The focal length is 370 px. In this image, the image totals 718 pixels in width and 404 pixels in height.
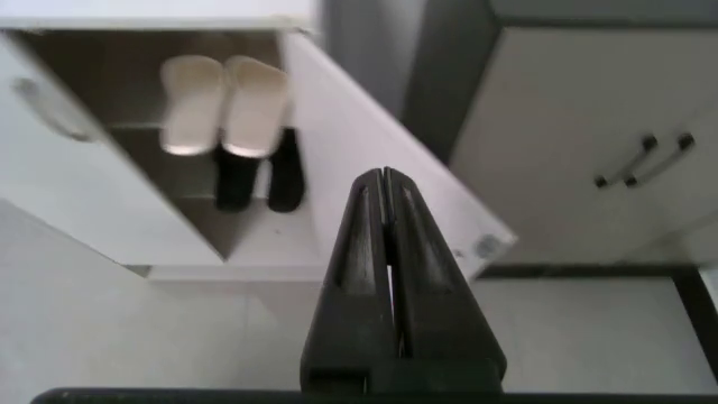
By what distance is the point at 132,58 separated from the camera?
585mm

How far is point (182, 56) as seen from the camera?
22.60 inches

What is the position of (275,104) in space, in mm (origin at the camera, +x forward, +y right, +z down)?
(543, -118, -142)

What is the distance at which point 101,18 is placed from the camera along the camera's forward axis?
0.382 metres

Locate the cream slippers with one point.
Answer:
(224, 101)

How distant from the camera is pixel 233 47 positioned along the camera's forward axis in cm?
57.4

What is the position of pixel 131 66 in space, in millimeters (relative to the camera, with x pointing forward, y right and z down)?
(585, -358, -215)

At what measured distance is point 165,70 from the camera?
0.551 m

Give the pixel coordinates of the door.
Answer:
[338,112]

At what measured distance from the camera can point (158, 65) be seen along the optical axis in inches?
22.94

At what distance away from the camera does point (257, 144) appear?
51.6 cm

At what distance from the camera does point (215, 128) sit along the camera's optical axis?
1.740 ft
